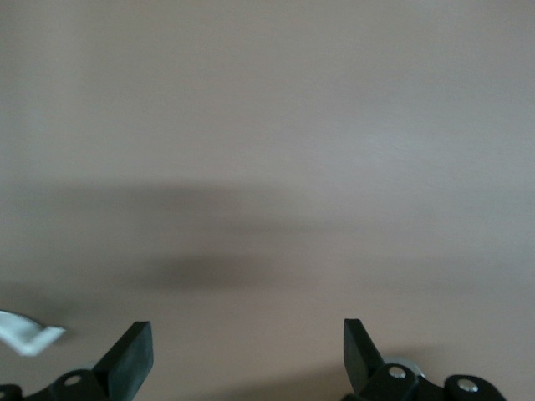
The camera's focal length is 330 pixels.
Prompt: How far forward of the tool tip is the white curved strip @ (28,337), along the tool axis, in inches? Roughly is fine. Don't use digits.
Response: Seven inches

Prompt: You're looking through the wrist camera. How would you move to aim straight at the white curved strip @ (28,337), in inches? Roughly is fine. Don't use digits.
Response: Ten inches to the left, four inches down

